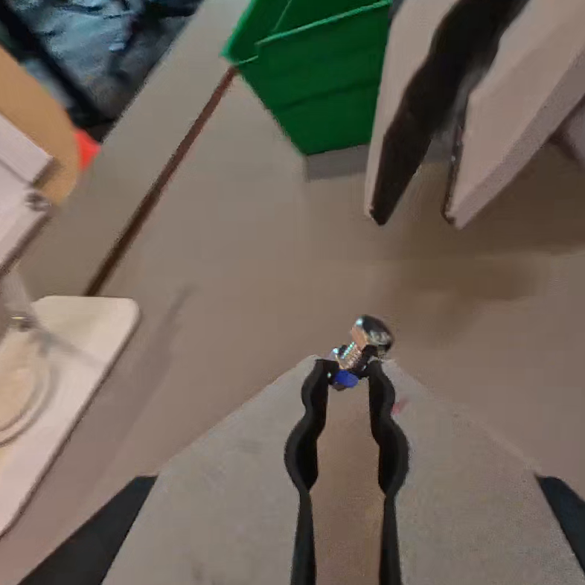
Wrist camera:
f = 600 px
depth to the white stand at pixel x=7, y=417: 19.5 inches
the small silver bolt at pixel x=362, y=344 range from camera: 5.5 inches
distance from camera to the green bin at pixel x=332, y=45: 18.1 inches
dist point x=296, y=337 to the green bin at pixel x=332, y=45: 8.0 inches
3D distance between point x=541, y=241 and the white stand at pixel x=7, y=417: 16.6 inches
